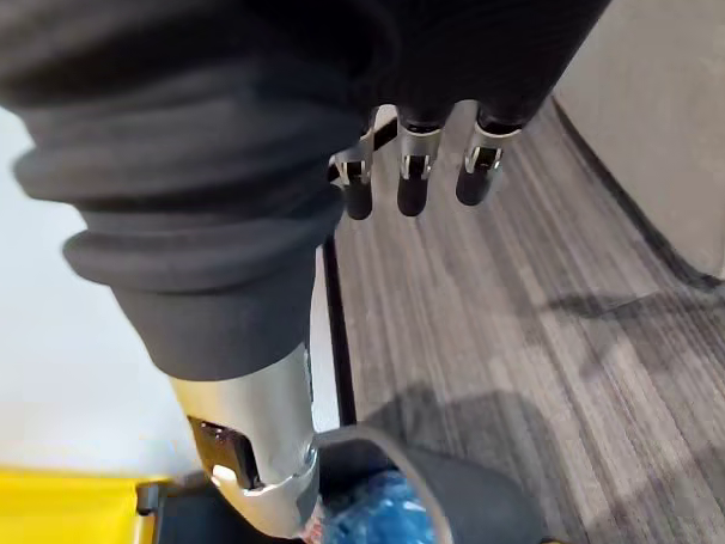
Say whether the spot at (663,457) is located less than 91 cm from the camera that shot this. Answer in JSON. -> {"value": true}
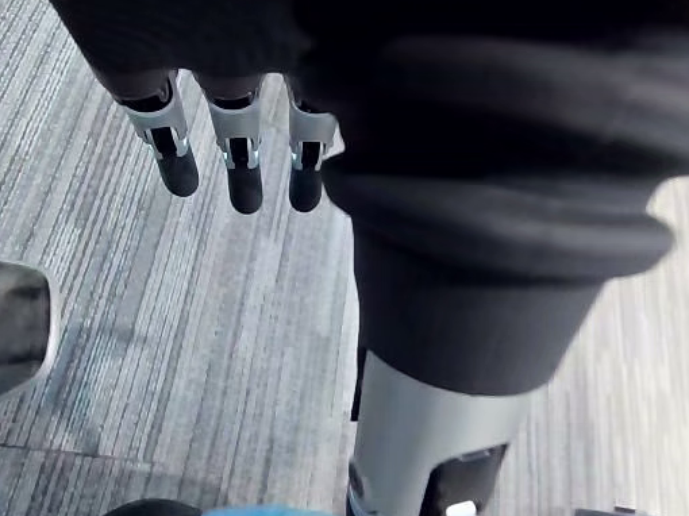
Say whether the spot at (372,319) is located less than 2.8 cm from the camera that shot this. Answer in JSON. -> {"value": false}
